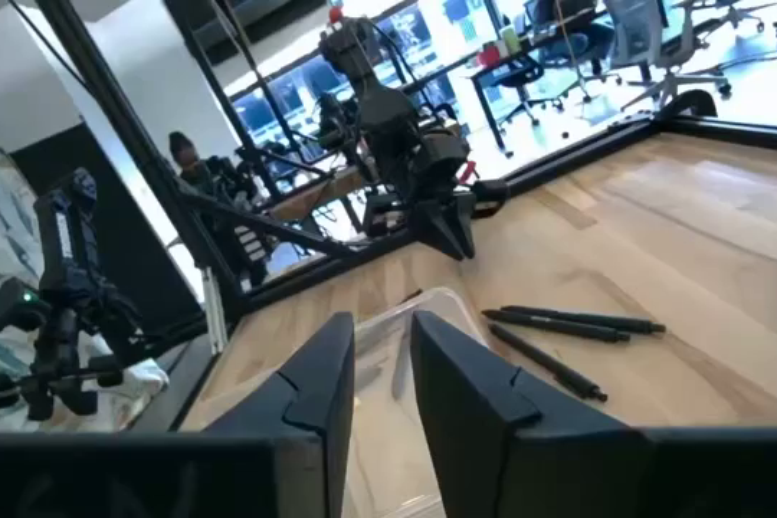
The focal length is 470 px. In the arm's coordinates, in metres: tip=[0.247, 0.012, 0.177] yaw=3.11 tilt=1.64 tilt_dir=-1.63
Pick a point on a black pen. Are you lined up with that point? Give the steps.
Black pen: pixel (571, 380)
Spot straight below the gripper: below the picture
Offset right in the picture: about 0.069 m
Offset up in the picture: about 0.193 m
Picture right, in the arm's axes = (cos(yaw), sin(yaw)) = (cos(3.11), sin(3.11)) = (-1.000, 0.032)
Picture up, in the arm's axes = (-sin(yaw), cos(yaw)) = (-0.032, -1.000)
Move = offset right * picture right + offset up * picture up = 0.069 * (-1.000, 0.032) + 0.193 * (-0.032, -1.000) = (-0.075, -0.191) m
New position = tip + move = (0.247, 0.012) + (-0.075, -0.191) = (0.172, -0.179) m
Length of the move = sqrt((-0.075)^2 + (-0.191)^2) = 0.205 m
Lined up (within 0.02 m)? 0.205 >= 0.02, so no
